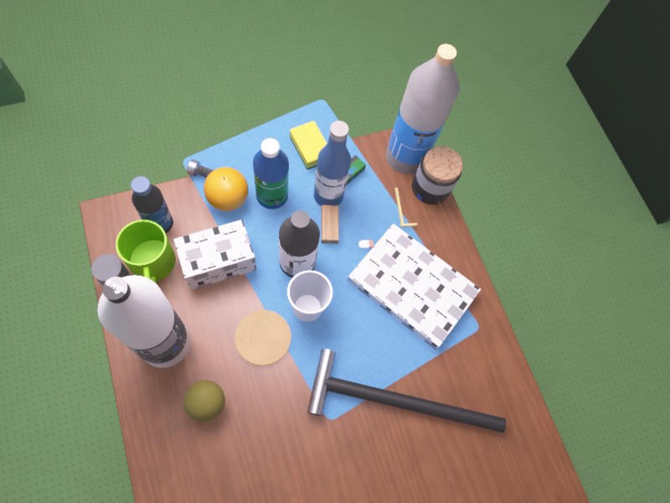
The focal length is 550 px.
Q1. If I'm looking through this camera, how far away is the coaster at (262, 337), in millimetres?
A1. about 983 millimetres

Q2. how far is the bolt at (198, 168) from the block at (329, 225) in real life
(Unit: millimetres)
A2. about 280 millimetres

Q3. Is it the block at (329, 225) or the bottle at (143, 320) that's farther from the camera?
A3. the block

